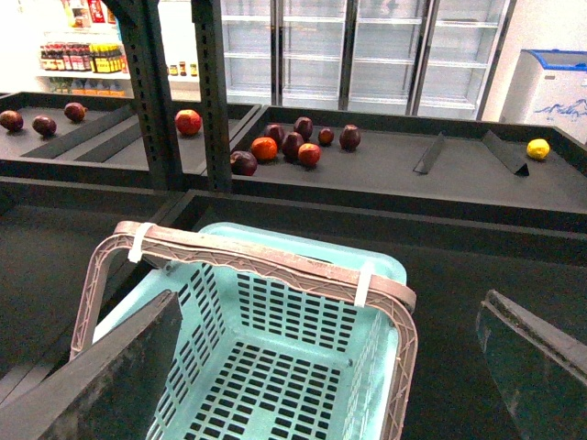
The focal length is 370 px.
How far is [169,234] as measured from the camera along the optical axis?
329 millimetres

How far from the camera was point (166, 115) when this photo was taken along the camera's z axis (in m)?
0.86

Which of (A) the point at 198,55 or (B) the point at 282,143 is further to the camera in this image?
(B) the point at 282,143

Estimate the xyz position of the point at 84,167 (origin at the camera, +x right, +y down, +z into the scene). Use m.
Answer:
(-0.587, -0.162, 1.025)

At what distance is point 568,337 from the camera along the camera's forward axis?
0.251 ft

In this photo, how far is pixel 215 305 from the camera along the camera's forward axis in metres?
0.55

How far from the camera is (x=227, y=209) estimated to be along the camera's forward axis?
2.893ft

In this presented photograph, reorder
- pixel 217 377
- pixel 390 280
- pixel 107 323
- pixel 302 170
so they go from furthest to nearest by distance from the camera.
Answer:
pixel 302 170
pixel 217 377
pixel 107 323
pixel 390 280

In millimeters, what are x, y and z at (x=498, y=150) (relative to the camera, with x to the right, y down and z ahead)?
(761, -274, 1345)

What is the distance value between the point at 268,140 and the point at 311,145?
0.496 ft

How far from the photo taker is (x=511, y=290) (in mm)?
711

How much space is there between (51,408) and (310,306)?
0.49 m

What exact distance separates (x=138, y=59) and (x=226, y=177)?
1.018 feet

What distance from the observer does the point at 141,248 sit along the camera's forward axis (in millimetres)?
339

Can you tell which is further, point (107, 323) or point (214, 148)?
point (214, 148)

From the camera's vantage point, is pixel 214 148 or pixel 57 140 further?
pixel 57 140

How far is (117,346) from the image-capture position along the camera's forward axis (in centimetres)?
7.5

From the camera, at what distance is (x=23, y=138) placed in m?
1.39

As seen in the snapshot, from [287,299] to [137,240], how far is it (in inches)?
10.61

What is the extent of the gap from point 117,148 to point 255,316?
106.4 centimetres

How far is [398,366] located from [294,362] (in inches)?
12.75

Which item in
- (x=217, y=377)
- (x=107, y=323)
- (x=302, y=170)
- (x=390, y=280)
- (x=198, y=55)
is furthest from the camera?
(x=302, y=170)

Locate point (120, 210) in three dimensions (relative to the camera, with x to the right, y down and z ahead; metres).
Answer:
(-0.447, -0.037, 0.945)
